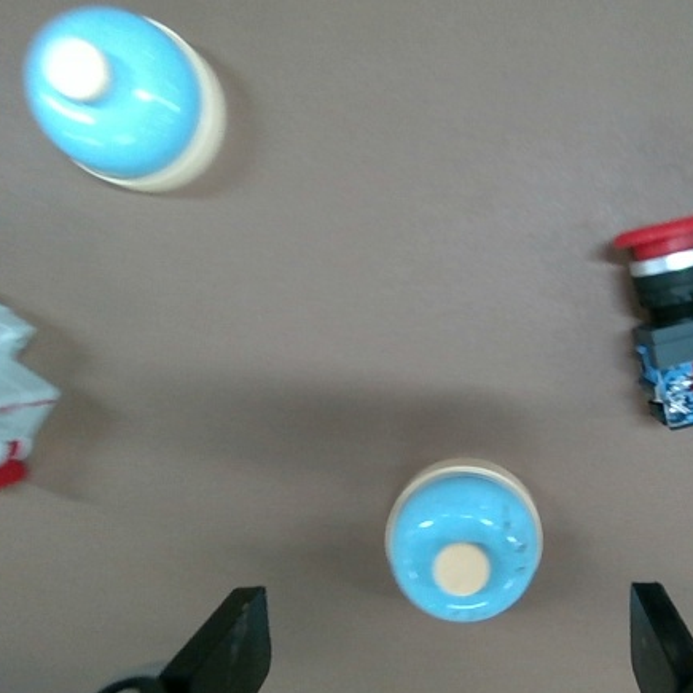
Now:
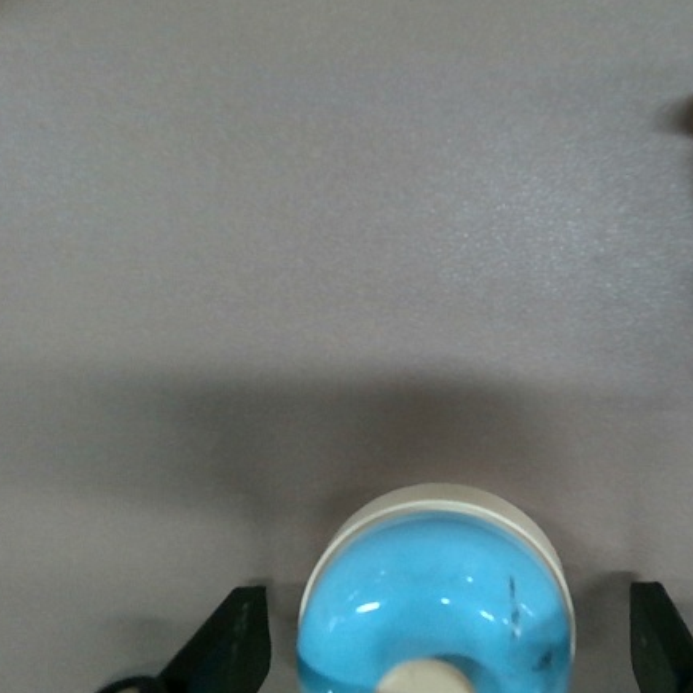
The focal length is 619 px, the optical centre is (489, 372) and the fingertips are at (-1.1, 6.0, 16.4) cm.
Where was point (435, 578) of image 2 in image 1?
[464, 506]
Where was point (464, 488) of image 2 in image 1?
[480, 460]
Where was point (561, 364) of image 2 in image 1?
[535, 390]
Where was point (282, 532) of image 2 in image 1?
[371, 486]
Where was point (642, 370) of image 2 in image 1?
[581, 394]
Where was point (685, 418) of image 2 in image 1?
[605, 421]
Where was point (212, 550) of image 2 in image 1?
[329, 496]
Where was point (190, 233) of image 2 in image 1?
[319, 310]
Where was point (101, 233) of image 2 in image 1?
[259, 303]
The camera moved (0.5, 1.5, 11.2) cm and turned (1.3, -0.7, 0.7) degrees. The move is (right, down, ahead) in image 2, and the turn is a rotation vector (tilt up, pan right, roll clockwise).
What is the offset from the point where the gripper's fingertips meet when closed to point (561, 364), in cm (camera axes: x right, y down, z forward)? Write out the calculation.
Match in image 1: (535, 390)
Lens distortion: small
Corrected for the turn = (535, 390) rotated by (-1.3, 0.7, -0.7) degrees = (543, 403)
Disparity in y = 403 - 364 = 39 px
Pixels from centre = 403 - 372 = 31 px
Depth = (focal length · move down - pixels from centre · move ahead) / disparity = (619 · 1.5 - 31 · 11.2) / 39 = (928.5 - 347.2) / 39 = 581.3 / 39 = 14.9 cm
Right of the camera = (x - centre x) · depth / focal length = (561 - 489) · 14.9 / 619 = 1.7 cm
Down from the camera = (y - centre y) · depth / focal length = (364 - 372) · 14.9 / 619 = -0.2 cm
From the fingertips = (right, down, depth) - fingertips = (1.7, -0.2, 14.9) - (-1.1, 6.0, 16.4) = (2.8, -6.2, -1.5) cm
Between the fingers? no
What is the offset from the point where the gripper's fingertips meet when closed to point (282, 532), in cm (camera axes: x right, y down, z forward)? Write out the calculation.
Match in image 1: (371, 486)
Lens distortion: small
Corrected for the turn = (371, 486) rotated by (-1.3, 0.7, -0.7) degrees = (380, 502)
Disparity in x = 380 - 282 = 98 px
Pixels from centre = 380 - 489 = -109 px
Depth = (focal length · move right - pixels from centre · move ahead) / disparity = (619 · 0.5 - (-109) · 11.2) / 98 = (309.5 - (-1220.8)) / 98 = 1530.3 / 98 = 15.6 cm
Right of the camera = (x - centre x) · depth / focal length = (282 - 489) · 15.6 / 619 = -5.2 cm
Down from the camera = (y - centre y) · depth / focal length = (532 - 372) · 15.6 / 619 = 4.0 cm
From the fingertips = (right, down, depth) - fingertips = (-5.2, 4.0, 15.6) - (-1.1, 6.0, 16.4) = (-4.1, -2.0, -0.8) cm
Between the fingers? no
